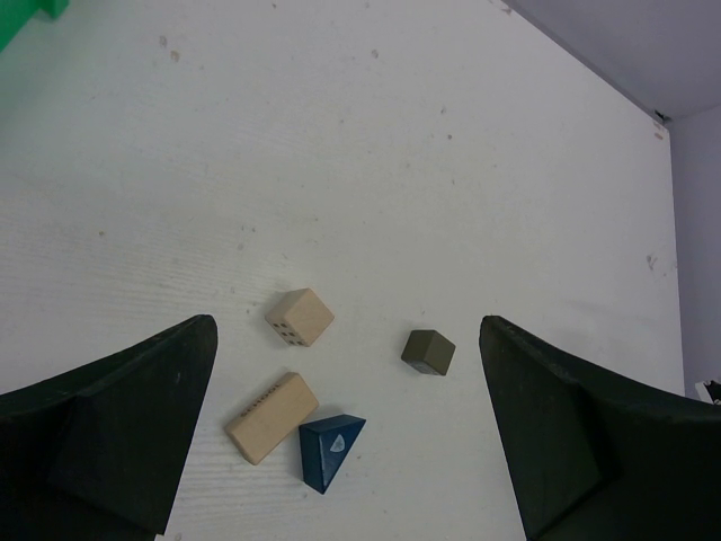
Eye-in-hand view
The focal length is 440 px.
- Along its longest axis, how long is the long tan block at (276, 414)? In inches, please.
- 2.3 inches, roughly.
- Between the dark grey cube at (429, 349) and the long tan block at (276, 414), which is further from where the shot was taken?
- The dark grey cube is deeper.
- Is the dark grey cube at (429, 349) small enough across to fit a 4 inches opening?
- Yep
- How far back from the lens is the tan cube at (299, 318)? In inches, please.
- I'd estimate 11.7 inches.
- To grasp the long tan block at (276, 414), what opening width is needed? In inches, please.
- That'd be about 1.3 inches.
- Can you estimate how wide the tan cube at (299, 318) actually is? In inches, please.
- Close to 1.5 inches.
- What's the spatial distance between the long tan block at (276, 414) and the tan cube at (299, 318)? In inches, please.
- 2.6 inches
